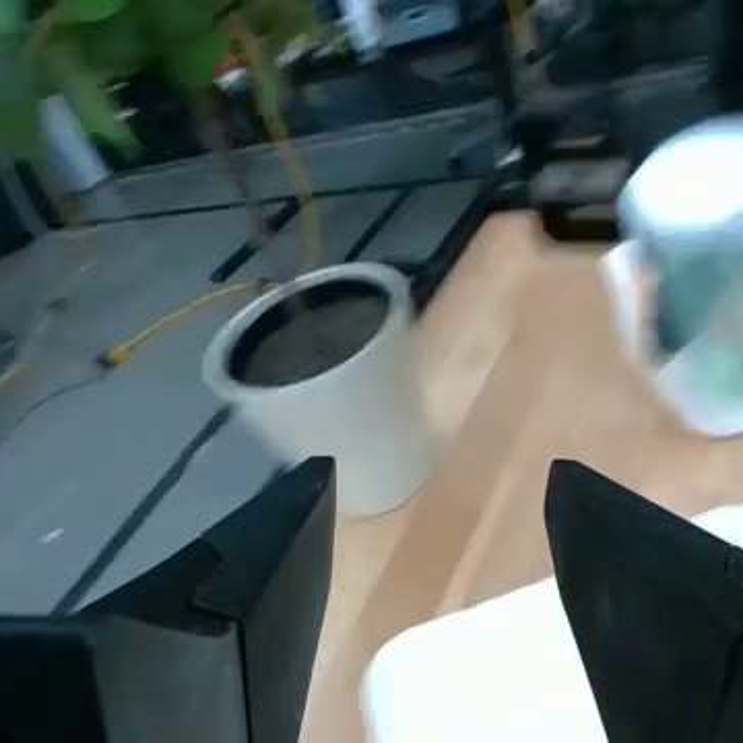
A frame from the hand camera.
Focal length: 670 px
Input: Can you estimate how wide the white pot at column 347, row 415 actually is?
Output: Around 6.5in.
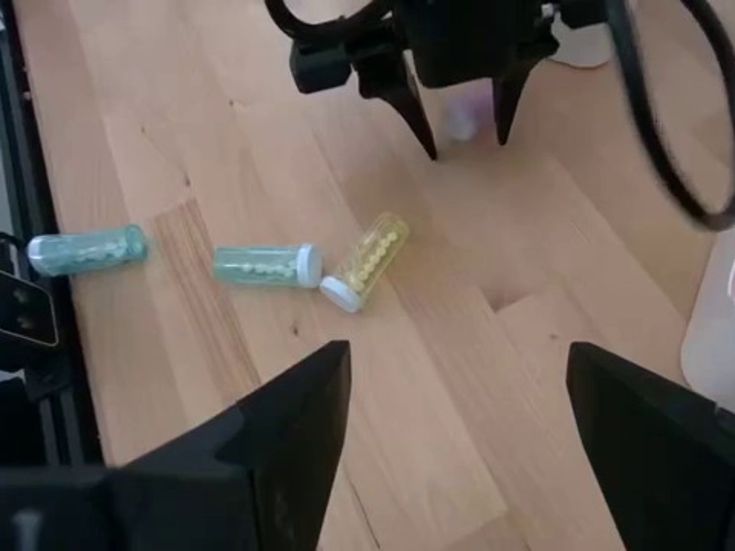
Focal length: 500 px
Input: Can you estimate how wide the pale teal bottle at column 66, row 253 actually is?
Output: Around 0.9in.
